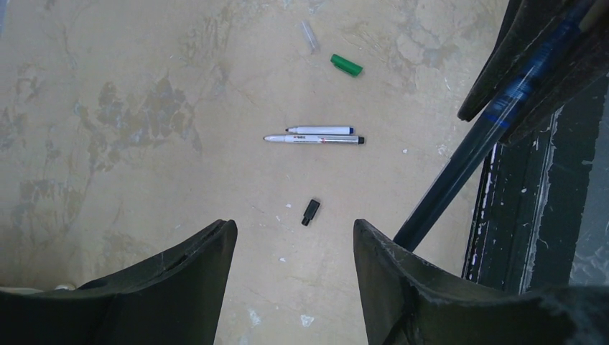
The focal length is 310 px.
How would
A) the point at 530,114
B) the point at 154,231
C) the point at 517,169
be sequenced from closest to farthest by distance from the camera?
the point at 530,114
the point at 517,169
the point at 154,231

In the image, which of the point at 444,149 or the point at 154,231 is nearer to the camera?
the point at 444,149

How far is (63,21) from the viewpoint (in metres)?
0.44

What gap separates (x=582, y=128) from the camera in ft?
1.19

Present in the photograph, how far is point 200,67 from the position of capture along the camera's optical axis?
16.54 inches

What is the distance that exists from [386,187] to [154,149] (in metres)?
0.32

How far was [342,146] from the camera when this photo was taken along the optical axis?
40.0 centimetres

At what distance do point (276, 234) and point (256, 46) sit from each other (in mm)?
252

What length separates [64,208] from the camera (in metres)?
0.44

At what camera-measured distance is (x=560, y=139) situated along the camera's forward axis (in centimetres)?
36.6

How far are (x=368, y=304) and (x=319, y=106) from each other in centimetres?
32.0

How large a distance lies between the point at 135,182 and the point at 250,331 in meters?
0.26

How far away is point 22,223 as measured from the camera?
0.45 m

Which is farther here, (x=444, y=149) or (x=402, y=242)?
(x=444, y=149)

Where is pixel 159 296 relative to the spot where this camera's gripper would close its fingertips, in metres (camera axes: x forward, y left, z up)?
(-0.074, 0.029, -0.006)

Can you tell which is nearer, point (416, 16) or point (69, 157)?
point (416, 16)

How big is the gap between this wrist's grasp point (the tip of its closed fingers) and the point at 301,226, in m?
0.26

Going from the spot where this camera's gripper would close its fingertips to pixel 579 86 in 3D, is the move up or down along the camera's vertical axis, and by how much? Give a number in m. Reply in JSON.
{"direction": "up", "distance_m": 0.050}

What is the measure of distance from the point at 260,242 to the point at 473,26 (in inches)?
15.27

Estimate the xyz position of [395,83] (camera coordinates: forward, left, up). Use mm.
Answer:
(394, -111, 118)

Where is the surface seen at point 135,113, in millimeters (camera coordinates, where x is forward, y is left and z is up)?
(429, 242, 87)

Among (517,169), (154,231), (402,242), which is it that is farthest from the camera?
(154,231)

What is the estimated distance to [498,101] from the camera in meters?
0.10

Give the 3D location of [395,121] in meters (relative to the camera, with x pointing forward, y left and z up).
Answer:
(0.394, -0.110, 0.069)

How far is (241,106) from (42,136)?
11.79 inches

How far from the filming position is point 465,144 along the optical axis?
0.11 meters

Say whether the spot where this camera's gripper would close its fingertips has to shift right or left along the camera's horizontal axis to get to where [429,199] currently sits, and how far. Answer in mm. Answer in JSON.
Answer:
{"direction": "right", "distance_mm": 53}
